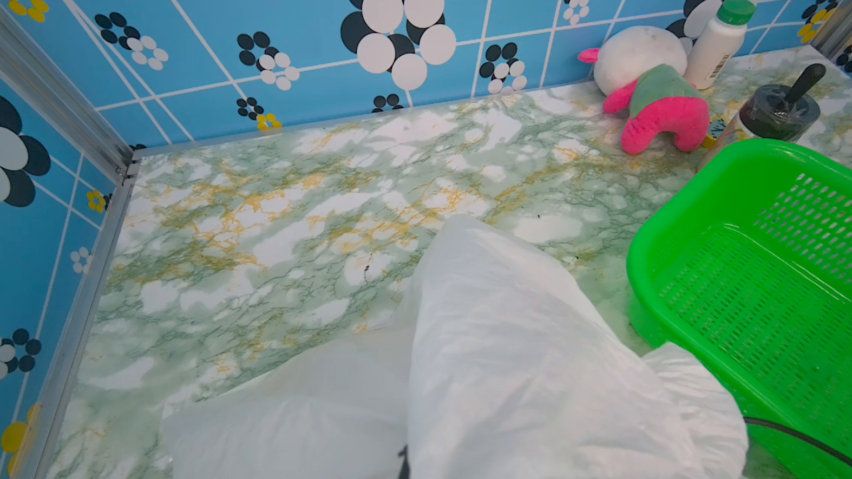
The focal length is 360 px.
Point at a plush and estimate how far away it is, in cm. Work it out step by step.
Position in the image: (642, 59)
Endpoints: (620, 32), (677, 147)
Apparent span = sqrt((677 - 620)^2 + (147 - 32)^2) = 128 px
Physical span ≈ 17.2 cm
Depth = focal length * physical span / apparent span = 360 * 17.2 / 128 = 48.4 cm
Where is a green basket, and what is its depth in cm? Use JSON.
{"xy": [775, 262], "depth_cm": 41.1}
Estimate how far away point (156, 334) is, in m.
0.40
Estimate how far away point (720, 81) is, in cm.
56.8
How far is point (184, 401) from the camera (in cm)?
36.6
